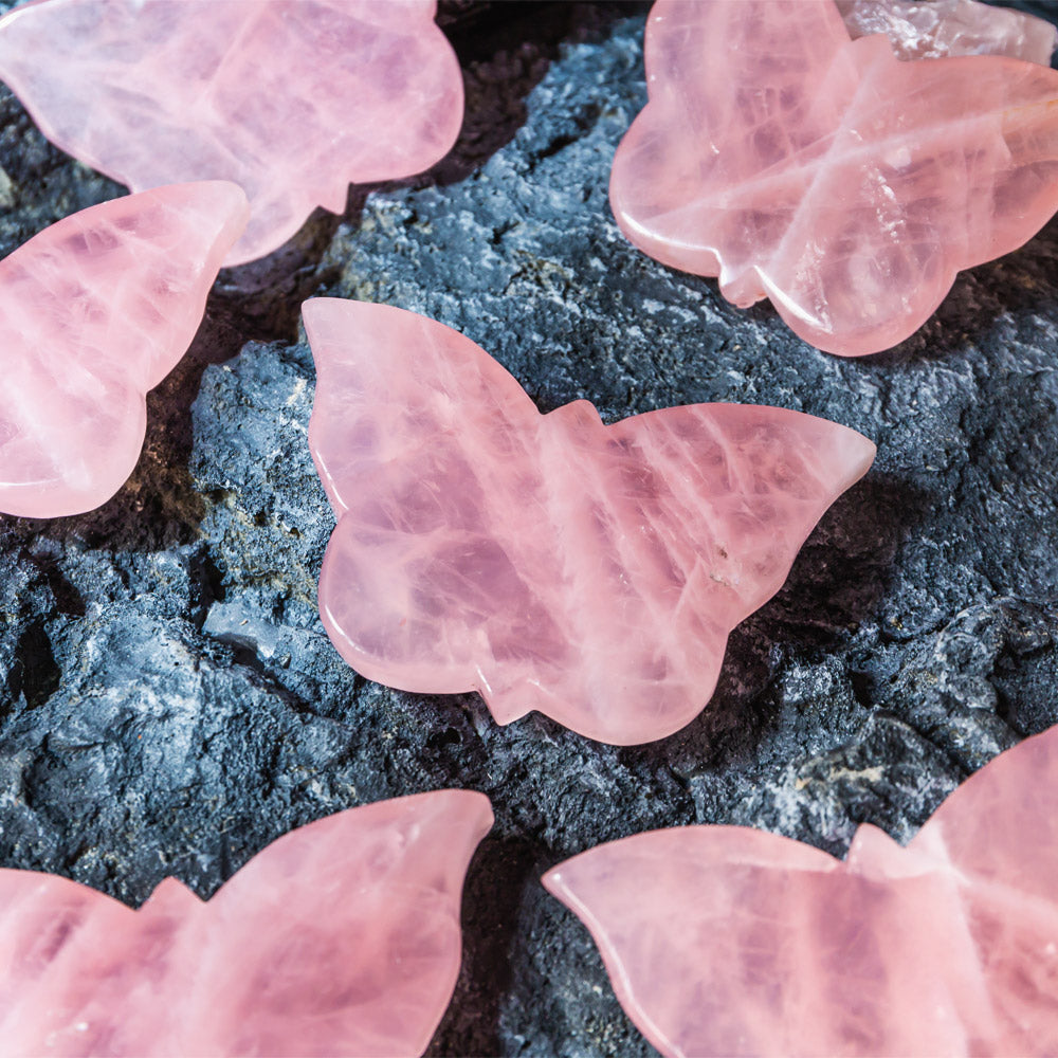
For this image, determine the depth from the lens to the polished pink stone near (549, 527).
approximately 14.7 centimeters
